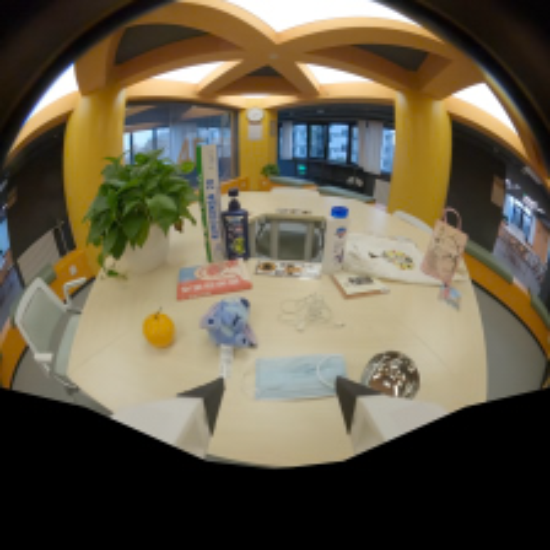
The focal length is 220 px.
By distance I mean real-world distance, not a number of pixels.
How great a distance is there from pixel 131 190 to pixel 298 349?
1.810ft

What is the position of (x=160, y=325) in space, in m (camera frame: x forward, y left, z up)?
(0.378, 0.228, -0.098)

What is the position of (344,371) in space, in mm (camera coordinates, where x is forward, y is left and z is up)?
(358, -130, -179)

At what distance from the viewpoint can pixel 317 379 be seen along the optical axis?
13.76 inches

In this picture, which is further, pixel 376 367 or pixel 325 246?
pixel 325 246

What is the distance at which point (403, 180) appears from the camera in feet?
7.142

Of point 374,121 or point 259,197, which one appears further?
point 374,121

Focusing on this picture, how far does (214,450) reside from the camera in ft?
0.761

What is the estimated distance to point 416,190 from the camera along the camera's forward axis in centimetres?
210.5

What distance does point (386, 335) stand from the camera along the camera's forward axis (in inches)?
17.12

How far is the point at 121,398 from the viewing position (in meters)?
0.273

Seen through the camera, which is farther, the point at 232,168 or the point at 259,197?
the point at 232,168

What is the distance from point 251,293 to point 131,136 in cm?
485.3

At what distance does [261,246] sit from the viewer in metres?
1.613

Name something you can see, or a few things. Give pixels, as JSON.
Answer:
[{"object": "worktop", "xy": [455, 357]}]

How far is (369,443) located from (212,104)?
4774 millimetres

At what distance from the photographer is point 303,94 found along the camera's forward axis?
119.14 inches

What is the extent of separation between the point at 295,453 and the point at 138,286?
2.022 feet
